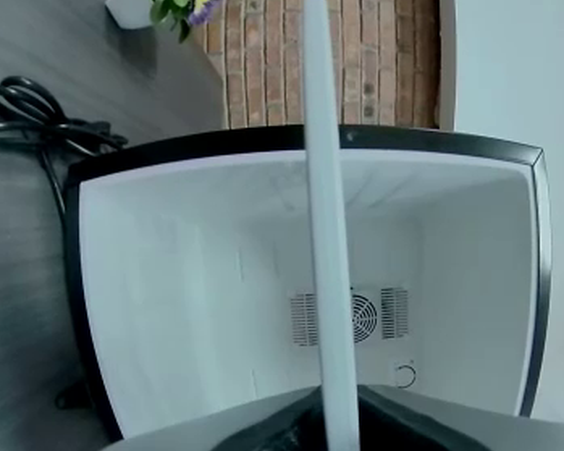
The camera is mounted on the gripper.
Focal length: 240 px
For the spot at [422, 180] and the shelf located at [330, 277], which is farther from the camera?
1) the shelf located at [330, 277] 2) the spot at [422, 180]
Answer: 2)
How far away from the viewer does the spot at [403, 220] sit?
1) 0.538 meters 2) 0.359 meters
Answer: 2)
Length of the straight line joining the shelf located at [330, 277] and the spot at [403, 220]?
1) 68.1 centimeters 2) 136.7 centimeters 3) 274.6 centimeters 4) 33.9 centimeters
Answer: 4)
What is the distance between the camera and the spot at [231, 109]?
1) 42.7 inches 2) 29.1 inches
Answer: 2)
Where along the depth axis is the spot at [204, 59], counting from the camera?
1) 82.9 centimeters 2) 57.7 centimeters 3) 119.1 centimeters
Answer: 2)
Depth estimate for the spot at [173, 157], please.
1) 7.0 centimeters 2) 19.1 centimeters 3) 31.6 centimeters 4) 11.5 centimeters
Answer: 2)
